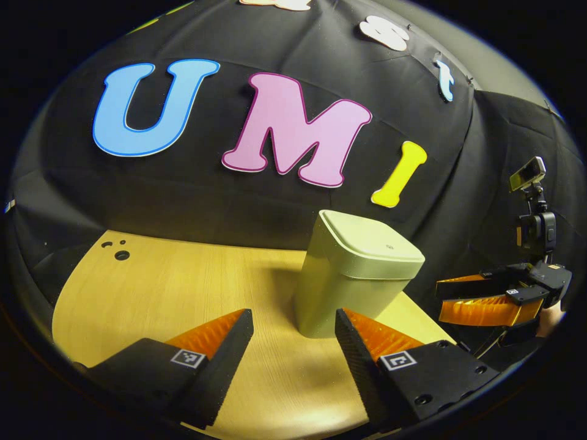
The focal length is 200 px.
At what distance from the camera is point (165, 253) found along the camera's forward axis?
0.488m

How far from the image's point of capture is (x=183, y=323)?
1.012 feet

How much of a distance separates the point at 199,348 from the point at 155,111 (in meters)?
0.481

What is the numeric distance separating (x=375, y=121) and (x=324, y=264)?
484 mm

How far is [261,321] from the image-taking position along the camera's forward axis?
383mm

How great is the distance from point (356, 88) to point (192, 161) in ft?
1.589

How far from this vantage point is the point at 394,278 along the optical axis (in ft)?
0.981

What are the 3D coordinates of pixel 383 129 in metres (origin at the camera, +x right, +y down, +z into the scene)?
(0.273, -0.316, 0.497)

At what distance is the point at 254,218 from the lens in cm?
56.3

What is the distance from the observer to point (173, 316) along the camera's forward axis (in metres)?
0.313

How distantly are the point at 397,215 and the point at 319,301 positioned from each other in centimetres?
55.9

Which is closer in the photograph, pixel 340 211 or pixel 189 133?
pixel 189 133

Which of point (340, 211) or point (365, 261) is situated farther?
point (340, 211)

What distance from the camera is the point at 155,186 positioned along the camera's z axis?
0.424 meters

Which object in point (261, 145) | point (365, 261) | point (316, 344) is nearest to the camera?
point (365, 261)

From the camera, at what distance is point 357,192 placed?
0.591 m

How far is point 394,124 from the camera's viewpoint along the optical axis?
1.616 ft

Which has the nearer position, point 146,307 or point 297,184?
point 146,307

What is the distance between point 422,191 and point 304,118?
59.4 cm

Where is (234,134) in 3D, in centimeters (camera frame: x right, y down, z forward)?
(-13.9, -23.1, 40.8)

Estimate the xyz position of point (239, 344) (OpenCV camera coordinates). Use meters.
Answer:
(-0.037, 0.096, 0.103)

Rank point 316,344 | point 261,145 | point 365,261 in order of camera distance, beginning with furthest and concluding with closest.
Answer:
point 261,145
point 316,344
point 365,261

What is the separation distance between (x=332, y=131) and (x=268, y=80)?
0.225 metres
